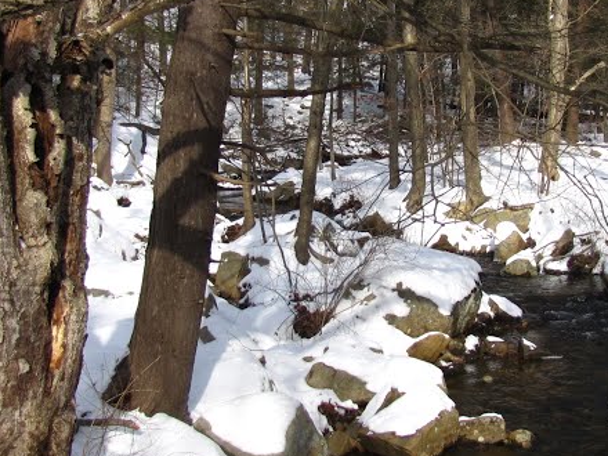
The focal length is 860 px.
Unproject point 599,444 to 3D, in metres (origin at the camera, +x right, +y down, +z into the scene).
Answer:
(2.87, 2.09, 8.26)

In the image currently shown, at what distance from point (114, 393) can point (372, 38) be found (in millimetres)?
3287

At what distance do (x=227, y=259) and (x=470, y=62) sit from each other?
7352 millimetres

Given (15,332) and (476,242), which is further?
(476,242)

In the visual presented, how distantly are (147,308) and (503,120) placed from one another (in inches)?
117

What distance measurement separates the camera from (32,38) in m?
4.10

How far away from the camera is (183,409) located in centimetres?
644

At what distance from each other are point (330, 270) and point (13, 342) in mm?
7510

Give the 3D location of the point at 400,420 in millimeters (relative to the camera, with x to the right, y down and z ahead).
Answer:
(904, 1788, 8032)

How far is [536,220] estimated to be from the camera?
1701cm

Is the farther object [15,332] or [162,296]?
[162,296]

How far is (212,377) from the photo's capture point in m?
7.49

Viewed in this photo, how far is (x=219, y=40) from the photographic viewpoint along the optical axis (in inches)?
234

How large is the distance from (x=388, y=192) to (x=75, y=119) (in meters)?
14.4

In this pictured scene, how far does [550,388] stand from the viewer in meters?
9.80

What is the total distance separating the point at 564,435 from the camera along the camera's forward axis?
848 cm

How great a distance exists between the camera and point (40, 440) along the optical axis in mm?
4842

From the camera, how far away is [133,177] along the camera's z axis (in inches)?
782

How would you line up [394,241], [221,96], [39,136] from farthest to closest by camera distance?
[394,241] > [221,96] > [39,136]

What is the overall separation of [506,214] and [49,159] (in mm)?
13786

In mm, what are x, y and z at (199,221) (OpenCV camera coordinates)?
(-738, -51, 6169)

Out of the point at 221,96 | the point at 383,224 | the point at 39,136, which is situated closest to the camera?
the point at 39,136
